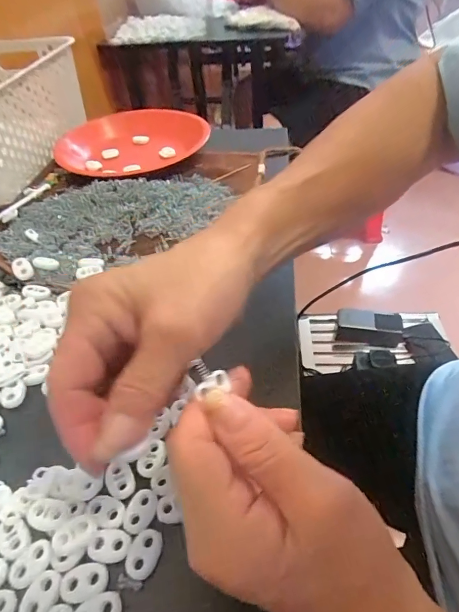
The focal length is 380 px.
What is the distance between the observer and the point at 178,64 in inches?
45.53

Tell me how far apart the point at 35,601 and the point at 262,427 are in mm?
145

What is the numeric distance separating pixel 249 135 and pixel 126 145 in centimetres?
18.2

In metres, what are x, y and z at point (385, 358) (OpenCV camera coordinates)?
(0.292, 0.098, 0.720)

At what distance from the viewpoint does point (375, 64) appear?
3.844ft

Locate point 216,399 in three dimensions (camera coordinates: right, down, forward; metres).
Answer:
(-0.006, 0.040, 0.164)

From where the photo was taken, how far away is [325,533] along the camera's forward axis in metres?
0.136

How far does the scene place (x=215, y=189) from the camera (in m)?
0.440

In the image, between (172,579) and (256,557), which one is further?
(172,579)

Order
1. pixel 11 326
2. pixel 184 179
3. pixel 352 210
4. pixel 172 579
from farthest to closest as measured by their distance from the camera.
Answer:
1. pixel 184 179
2. pixel 11 326
3. pixel 352 210
4. pixel 172 579

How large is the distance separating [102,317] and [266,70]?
112.9 cm

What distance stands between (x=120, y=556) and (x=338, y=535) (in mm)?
121

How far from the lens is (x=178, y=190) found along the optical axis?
16.92 inches

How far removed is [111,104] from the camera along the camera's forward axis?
127.3cm

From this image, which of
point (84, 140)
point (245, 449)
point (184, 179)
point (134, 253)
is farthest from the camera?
point (84, 140)

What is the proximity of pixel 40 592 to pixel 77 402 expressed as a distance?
104 millimetres

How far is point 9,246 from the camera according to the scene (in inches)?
15.05

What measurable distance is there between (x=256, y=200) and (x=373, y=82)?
4.221ft

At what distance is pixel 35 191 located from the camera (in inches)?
18.07

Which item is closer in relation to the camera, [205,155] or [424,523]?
[424,523]

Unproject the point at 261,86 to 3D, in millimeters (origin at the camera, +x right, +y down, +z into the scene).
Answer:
(91, -634, 1110)

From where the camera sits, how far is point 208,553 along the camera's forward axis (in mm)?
138

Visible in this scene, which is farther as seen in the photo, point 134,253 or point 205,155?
point 205,155
